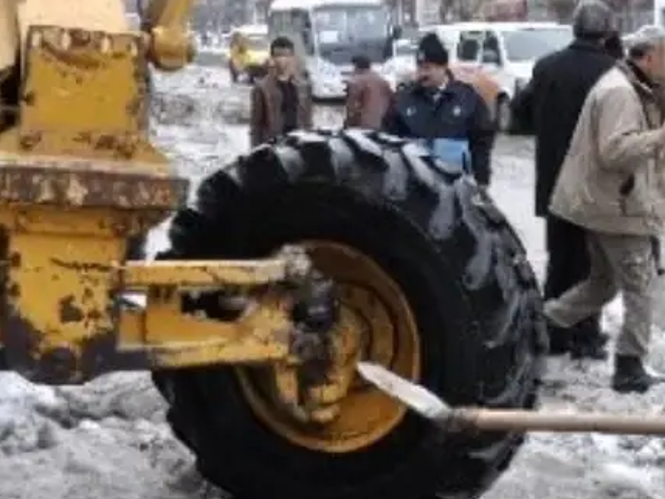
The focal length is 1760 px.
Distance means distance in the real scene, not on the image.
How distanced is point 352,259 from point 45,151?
123cm

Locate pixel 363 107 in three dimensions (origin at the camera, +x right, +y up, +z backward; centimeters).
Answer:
(24, 109, -1344)

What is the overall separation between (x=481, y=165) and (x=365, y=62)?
275 centimetres

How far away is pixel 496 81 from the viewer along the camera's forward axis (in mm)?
25883

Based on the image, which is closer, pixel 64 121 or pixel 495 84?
pixel 64 121

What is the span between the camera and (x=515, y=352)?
17.1 feet

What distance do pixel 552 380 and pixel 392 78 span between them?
20.2 metres

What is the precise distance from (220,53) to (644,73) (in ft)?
227

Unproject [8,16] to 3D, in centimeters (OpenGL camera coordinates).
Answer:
(-90, 65, -484)

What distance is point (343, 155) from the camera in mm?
5317

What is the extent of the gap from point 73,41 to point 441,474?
1.70 metres

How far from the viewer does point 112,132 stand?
179 inches

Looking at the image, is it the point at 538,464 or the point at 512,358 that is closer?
the point at 512,358

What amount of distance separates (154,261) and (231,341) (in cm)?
35

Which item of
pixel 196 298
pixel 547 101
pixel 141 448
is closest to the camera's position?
pixel 196 298

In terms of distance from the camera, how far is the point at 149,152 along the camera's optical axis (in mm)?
4612

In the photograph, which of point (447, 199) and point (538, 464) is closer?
point (447, 199)

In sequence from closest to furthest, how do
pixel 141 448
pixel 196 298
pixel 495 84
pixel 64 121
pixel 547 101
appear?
pixel 64 121, pixel 196 298, pixel 141 448, pixel 547 101, pixel 495 84

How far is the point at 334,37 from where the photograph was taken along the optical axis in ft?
115

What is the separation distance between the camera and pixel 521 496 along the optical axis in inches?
237

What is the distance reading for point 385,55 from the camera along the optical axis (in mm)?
35601

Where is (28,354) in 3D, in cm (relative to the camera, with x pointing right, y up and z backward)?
(-77, -26, -444)

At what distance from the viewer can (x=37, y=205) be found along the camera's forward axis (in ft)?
14.4
